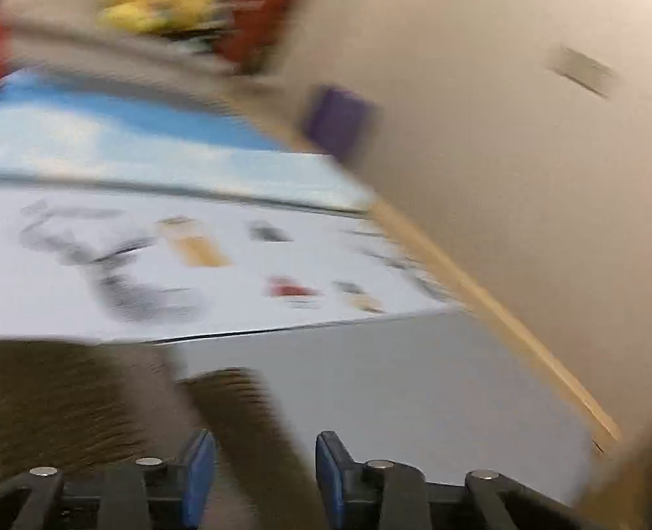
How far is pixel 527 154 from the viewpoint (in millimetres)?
1163

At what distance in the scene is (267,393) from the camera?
0.414 m

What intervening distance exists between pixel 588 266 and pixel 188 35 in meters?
1.289

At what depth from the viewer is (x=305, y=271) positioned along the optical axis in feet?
2.207

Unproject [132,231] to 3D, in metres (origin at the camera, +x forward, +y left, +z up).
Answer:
(0.548, 0.231, 0.044)

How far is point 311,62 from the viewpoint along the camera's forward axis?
149.5 cm

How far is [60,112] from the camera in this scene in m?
0.734

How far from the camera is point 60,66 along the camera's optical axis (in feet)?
3.392

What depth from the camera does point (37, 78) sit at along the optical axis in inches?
34.08

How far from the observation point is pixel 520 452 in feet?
1.711

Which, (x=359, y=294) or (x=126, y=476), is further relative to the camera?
(x=359, y=294)

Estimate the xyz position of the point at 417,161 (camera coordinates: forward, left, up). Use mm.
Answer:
(1366, -269, 303)

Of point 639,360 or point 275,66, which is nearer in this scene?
point 639,360

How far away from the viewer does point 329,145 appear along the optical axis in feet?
4.783

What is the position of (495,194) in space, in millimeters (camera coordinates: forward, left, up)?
(1220, -451, 192)

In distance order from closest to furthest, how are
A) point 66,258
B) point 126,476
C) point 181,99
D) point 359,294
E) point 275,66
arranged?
point 126,476, point 66,258, point 359,294, point 181,99, point 275,66

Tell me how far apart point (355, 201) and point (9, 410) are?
86.8cm

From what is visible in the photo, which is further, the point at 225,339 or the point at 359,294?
the point at 359,294

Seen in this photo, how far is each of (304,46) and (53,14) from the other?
2.568 ft

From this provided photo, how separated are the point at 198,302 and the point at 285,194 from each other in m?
0.454

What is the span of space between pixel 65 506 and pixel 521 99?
133.0cm

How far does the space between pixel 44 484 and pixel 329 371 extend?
0.422 m

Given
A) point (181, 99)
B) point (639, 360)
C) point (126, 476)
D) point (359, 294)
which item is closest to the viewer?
point (126, 476)
